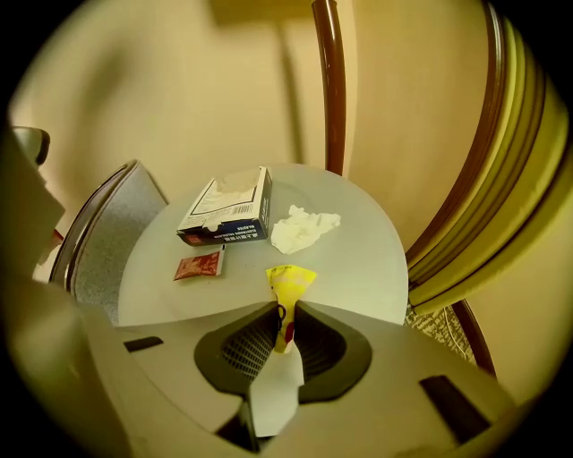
From this vantage point, how far off is the packet near (199,266)? ~0.152 metres
Camera distance of the tissue near (305,229)? ~0.165 metres
For this image, determine the depth of the box near (228,215). ~0.159 metres
Determine whether point (311,170) is positioned farther from the camera than point (289,242). Write 1 for yes and 0 for no. 1
So how much further back is point (356,267) than point (363,312), then? ~0.031 metres
